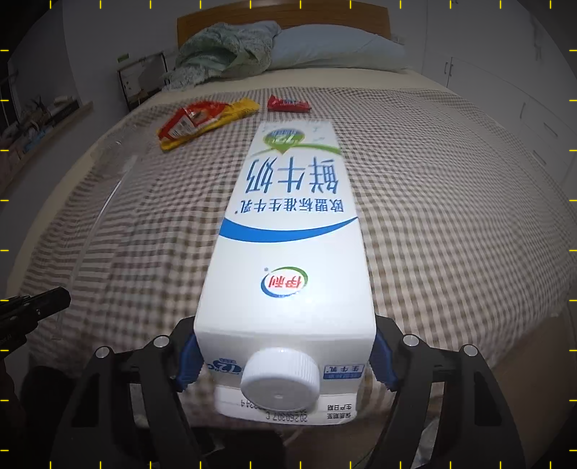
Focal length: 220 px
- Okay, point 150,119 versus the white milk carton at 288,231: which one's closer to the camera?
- the white milk carton at 288,231
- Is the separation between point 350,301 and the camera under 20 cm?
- yes
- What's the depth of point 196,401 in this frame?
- 13.7 cm
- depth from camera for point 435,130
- 40.0 cm
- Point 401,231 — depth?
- 21.6 cm
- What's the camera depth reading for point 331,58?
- 87.4 cm
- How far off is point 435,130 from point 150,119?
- 76.1 cm
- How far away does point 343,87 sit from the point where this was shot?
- 62.1 cm
